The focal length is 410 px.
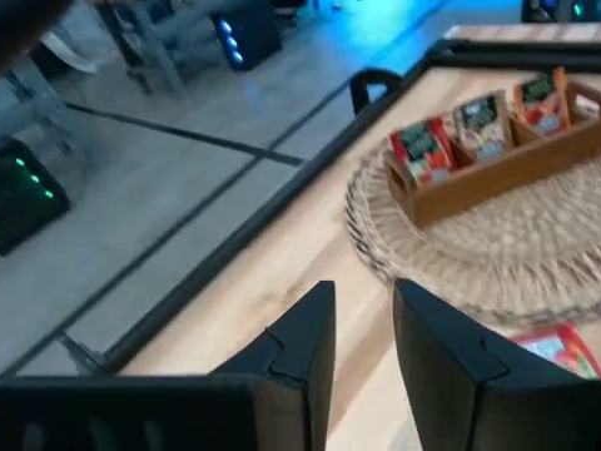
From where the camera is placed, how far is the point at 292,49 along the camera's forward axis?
3.559 m

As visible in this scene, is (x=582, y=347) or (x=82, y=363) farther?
(x=82, y=363)

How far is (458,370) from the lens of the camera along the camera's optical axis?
62 mm

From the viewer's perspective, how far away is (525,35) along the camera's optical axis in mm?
716

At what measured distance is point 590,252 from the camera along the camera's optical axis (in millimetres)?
356

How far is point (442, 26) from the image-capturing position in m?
3.025

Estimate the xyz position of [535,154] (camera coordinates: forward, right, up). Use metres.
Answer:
(0.415, 0.251, 0.076)

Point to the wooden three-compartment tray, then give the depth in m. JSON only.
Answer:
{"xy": [503, 169], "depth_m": 0.418}

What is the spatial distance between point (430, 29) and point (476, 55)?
9.012 ft

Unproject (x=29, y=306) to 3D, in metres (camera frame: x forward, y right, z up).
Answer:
(1.955, -1.253, -0.375)

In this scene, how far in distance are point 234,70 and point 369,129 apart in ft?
10.488

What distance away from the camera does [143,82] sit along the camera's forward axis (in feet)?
11.999

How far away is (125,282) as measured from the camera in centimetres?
187.7

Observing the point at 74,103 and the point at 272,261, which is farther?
the point at 74,103

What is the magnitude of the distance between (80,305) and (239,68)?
2.354 m

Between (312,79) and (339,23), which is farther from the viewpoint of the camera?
(339,23)

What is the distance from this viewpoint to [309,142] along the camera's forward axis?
2.315 m

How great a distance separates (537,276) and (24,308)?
222.0cm
